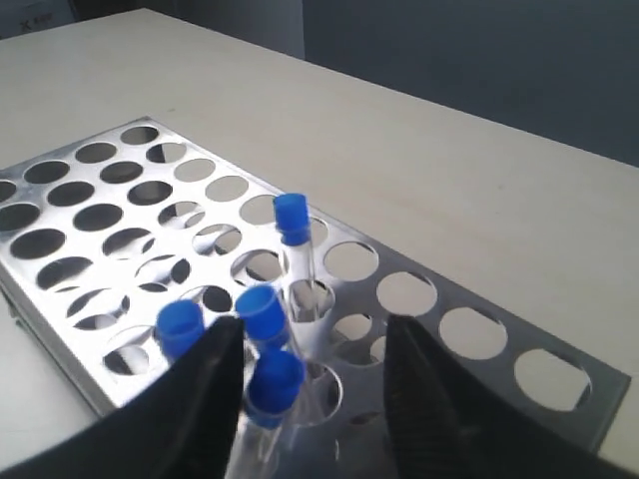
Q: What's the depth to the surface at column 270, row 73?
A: Somewhere near 59.7cm.
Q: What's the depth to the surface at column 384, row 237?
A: Somewhere near 34.0cm.
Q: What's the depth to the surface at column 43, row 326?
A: Somewhere near 18.0cm.
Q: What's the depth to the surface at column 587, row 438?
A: Somewhere near 13.2cm.
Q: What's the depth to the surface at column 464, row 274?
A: Somewhere near 30.8cm.
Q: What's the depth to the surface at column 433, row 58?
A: Somewhere near 84.5cm.
